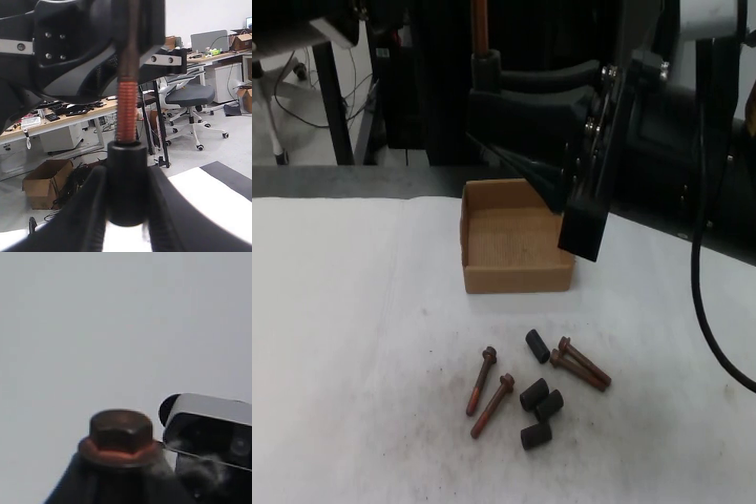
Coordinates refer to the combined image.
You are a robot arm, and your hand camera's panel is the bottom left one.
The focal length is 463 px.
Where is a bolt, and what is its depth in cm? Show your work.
Pixel: (120, 433)
Edges: (89, 428), (153, 432)
Apparent size = √((153 - 89)² + (432 - 428)²) = 64 px
Real size ≈ 1.5 cm
Distance = focal length · real size / apparent size = 463 · 1.5 / 64 = 10.9 cm
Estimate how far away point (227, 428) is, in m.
0.21
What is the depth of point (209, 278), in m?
0.56
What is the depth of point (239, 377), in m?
0.59
